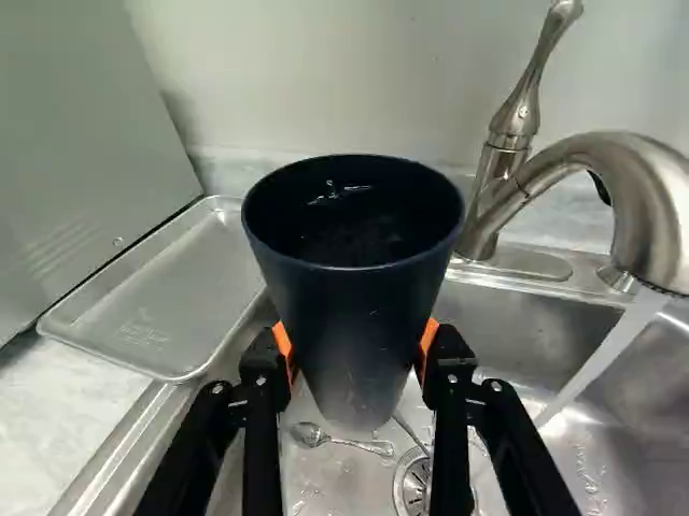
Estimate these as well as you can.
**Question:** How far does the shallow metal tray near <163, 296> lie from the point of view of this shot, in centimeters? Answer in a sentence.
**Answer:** The shallow metal tray near <163, 296> sits about 33 cm away.

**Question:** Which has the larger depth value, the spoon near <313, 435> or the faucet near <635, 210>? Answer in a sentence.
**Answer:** It's the spoon.

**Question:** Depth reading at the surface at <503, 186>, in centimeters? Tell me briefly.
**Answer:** Maybe 26 cm.

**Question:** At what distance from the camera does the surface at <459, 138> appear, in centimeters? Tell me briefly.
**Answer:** 38 cm.

